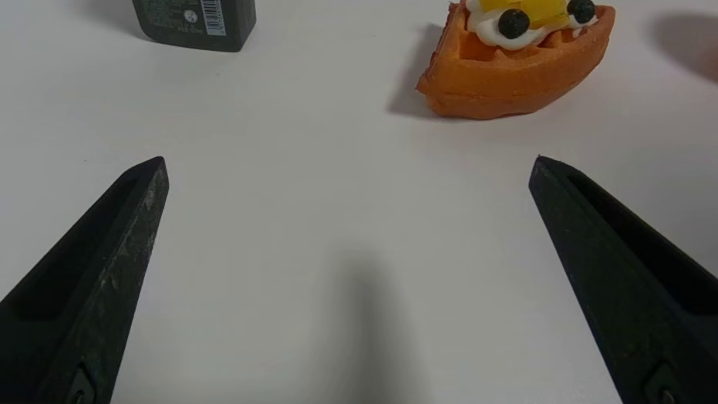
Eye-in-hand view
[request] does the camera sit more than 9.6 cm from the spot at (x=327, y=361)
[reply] yep
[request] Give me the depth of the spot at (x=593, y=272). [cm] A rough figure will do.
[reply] 12 cm or so.
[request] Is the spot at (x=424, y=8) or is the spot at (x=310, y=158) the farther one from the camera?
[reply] The spot at (x=424, y=8).
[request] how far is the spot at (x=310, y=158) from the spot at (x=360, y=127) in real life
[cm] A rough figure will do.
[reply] Approximately 4 cm.
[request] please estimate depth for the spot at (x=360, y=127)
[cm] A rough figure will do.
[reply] It's about 29 cm away.
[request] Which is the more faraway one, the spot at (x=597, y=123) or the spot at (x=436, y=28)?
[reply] The farther one is the spot at (x=436, y=28).
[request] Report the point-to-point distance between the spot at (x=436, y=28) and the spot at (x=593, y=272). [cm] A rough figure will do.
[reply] They're about 28 cm apart.
